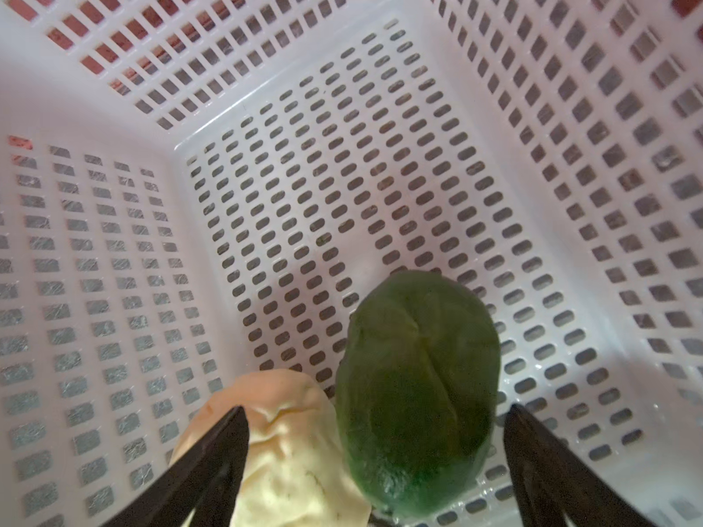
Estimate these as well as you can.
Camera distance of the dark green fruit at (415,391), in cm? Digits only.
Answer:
9.4
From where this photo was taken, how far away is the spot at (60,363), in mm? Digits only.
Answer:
128
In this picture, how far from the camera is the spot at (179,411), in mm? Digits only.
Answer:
153
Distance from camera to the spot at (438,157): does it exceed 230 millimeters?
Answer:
No.
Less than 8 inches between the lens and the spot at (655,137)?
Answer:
Yes.
